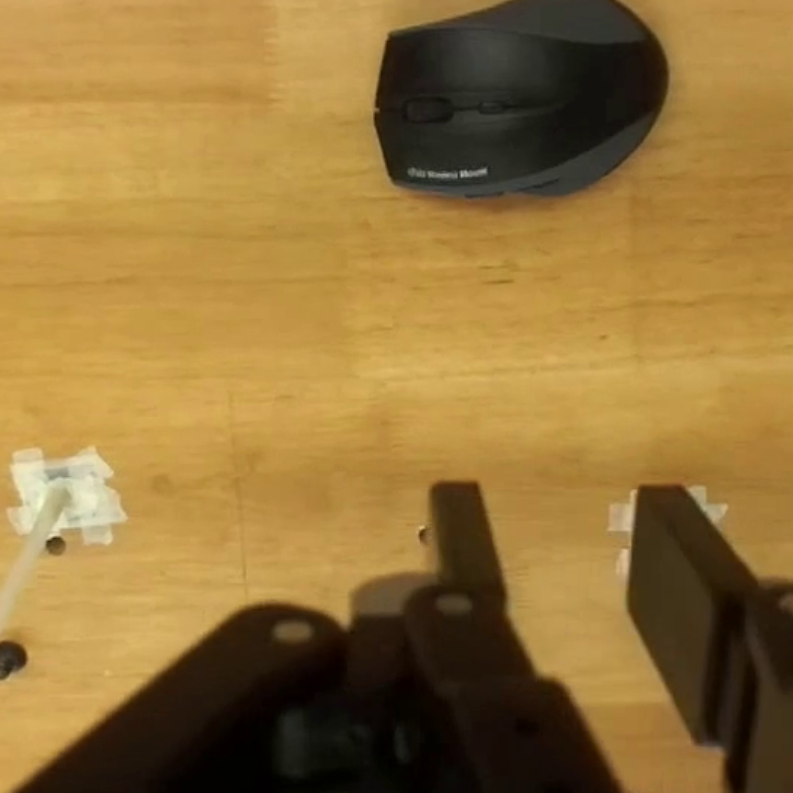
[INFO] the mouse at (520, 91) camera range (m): 0.378
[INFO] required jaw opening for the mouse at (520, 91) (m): 0.068
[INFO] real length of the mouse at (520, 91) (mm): 104
